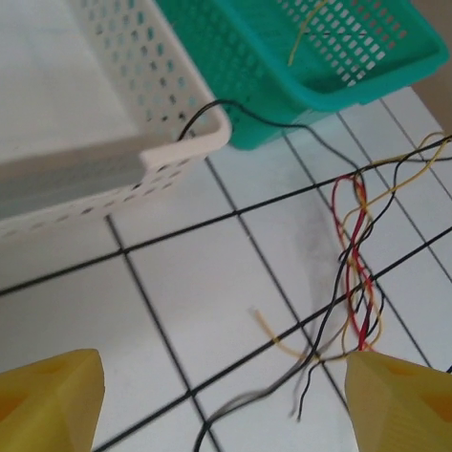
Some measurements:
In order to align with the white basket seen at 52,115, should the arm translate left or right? Hmm, left.
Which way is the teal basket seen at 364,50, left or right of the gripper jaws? Looks like right.
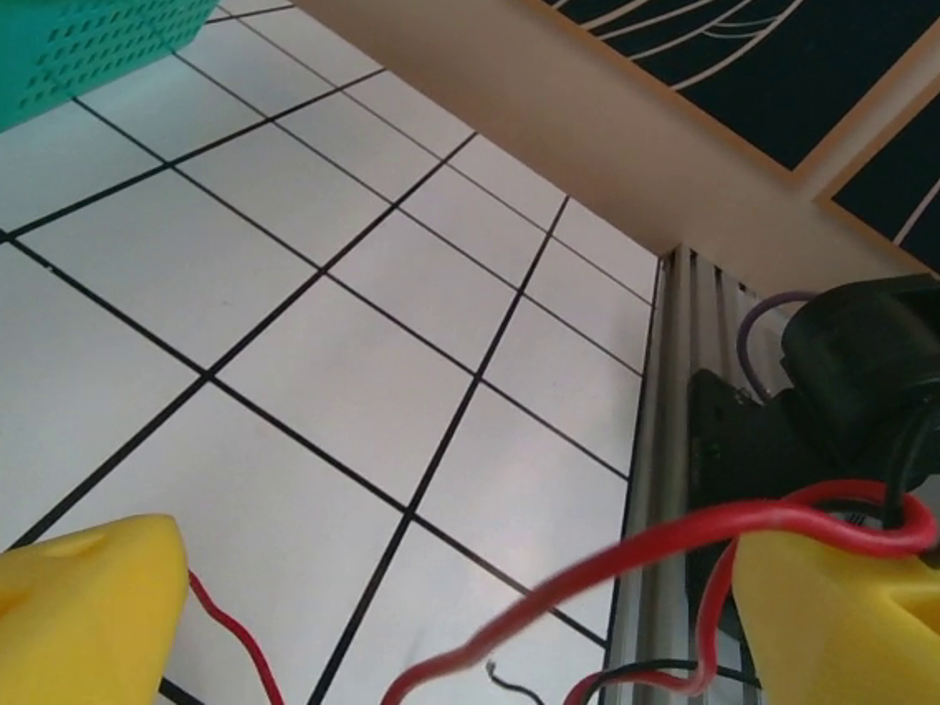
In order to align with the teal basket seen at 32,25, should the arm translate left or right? Hmm, left.
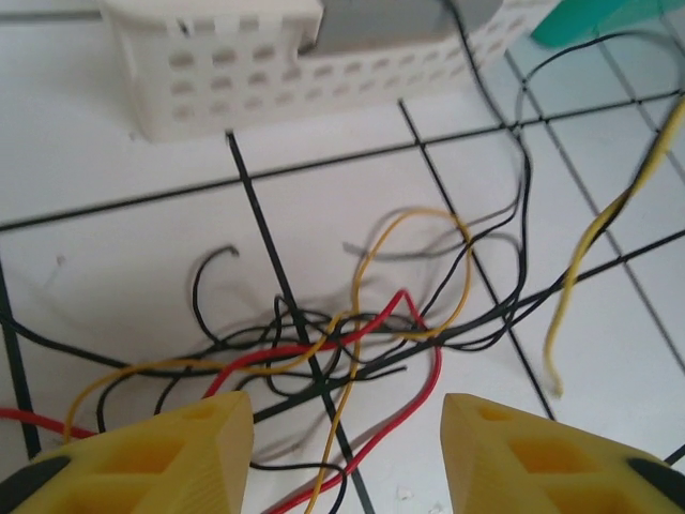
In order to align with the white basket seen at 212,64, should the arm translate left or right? Hmm, left.
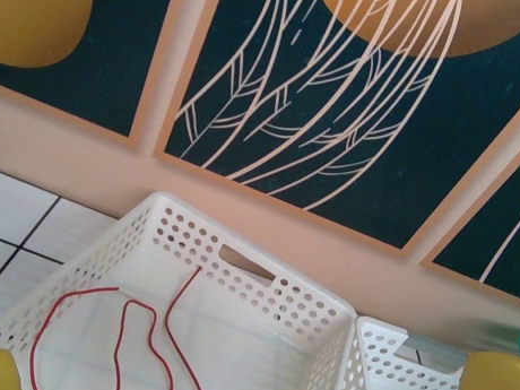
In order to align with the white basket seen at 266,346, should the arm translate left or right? Hmm, right.
